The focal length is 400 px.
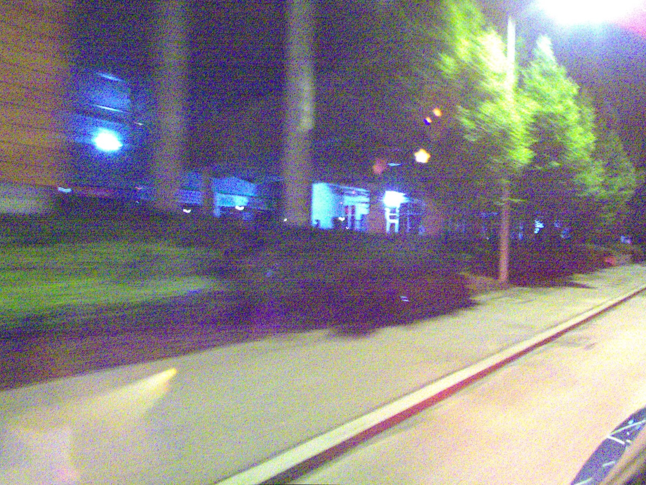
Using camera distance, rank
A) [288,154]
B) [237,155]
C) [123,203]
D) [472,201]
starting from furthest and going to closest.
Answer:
1. [237,155]
2. [288,154]
3. [472,201]
4. [123,203]

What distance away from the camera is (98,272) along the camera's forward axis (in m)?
5.04

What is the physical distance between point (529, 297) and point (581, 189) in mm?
7623

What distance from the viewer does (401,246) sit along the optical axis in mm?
10569

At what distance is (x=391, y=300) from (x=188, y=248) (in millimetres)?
3987

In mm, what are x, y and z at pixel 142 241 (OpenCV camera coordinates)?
(-2915, -11, 6287)

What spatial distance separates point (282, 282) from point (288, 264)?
0.93 meters

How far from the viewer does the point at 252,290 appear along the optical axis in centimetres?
609

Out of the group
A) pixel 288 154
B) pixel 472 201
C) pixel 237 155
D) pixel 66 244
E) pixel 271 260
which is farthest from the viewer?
pixel 237 155

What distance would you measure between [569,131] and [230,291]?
444 inches

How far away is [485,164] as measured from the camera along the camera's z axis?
33.3 ft

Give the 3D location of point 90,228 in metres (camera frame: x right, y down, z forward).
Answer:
(-3.87, -0.21, 6.42)

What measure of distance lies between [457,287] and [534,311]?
207 centimetres

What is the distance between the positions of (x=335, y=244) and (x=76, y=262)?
547 centimetres

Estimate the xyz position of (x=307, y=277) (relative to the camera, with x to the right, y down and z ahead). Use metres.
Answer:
(-0.28, 0.57, 6.94)

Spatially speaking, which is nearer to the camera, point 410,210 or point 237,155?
point 410,210

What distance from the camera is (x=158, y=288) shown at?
488 centimetres

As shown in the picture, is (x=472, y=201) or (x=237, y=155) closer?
(x=472, y=201)

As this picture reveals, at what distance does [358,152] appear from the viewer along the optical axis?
9.70 m

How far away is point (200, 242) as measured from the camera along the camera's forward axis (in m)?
7.43

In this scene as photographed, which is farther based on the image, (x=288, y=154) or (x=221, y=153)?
(x=221, y=153)

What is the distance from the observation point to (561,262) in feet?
58.0

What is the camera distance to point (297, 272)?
6.99 meters
